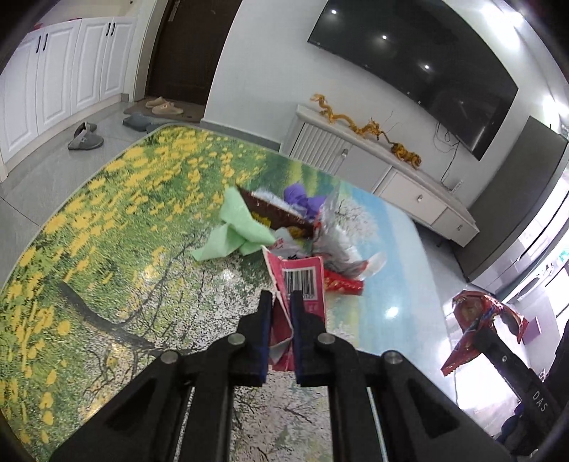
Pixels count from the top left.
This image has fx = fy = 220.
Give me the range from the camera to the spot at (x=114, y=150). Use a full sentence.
The z-distance from the camera to the spot at (x=114, y=150) is 93.1 centimeters.
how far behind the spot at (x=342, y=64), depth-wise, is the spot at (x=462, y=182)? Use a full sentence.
Taking the spot at (x=342, y=64) as the reference, the spot at (x=462, y=182) is farther away by 40.0 centimeters.
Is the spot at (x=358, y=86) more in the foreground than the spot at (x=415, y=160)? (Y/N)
Y
